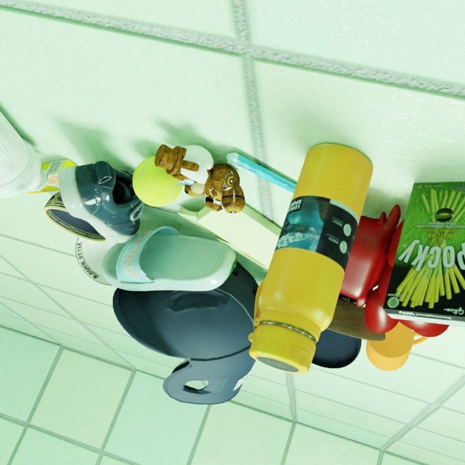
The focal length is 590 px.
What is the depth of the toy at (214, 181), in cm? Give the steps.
Edge pixels: (158, 147), (245, 205)
Real size ≈ 12.6 cm
Size in the image = √((245 − 158)² + (205 − 147)²) = 105 px
Depth = focal length × real size ÷ size in the image = 590 × 12.6 ÷ 105 = 70.8 cm
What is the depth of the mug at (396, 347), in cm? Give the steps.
Edge pixels: (374, 366), (426, 336)
Real size ≈ 10.6 cm
Size in the image = √((426 − 374)² + (366 − 336)²) = 60 px
Depth = focal length × real size ÷ size in the image = 590 × 10.6 ÷ 60 = 104.2 cm
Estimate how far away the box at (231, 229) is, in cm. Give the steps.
Edge pixels: (180, 208), (269, 265)
Real size ≈ 16.0 cm
Size in the image = √((269 − 180)² + (265 − 208)²) = 106 px
Depth = focal length × real size ÷ size in the image = 590 × 16.0 ÷ 106 = 89.1 cm
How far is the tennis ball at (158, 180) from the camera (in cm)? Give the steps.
Edge pixels: (136, 167), (172, 203)
Real size ≈ 6.6 cm
Size in the image = √((172 − 136)² + (203 − 167)²) = 51 px
Depth = focal length × real size ÷ size in the image = 590 × 6.6 ÷ 51 = 76.4 cm
